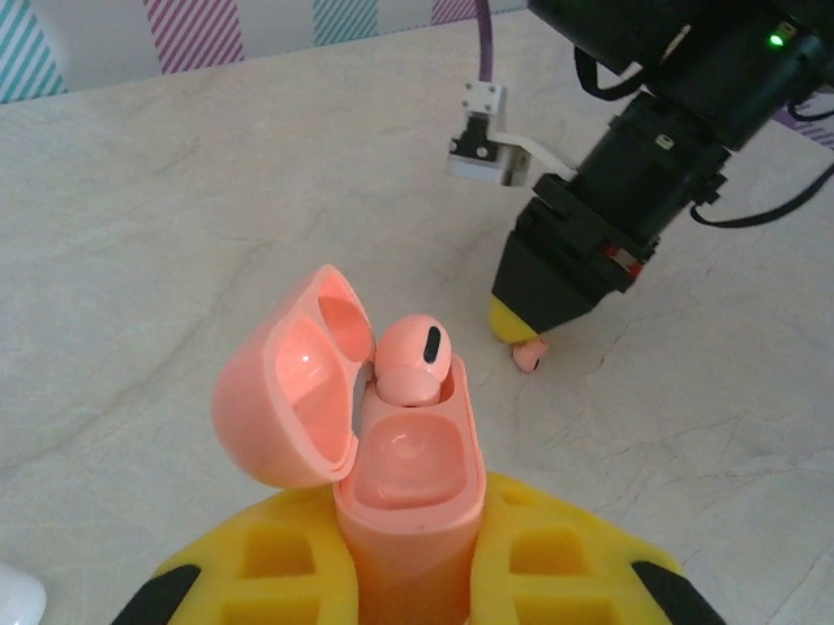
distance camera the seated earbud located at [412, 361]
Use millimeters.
About 88 mm.
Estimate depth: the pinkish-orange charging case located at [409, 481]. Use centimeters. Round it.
About 7 cm.
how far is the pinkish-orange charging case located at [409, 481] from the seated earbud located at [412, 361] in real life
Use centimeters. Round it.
About 2 cm.
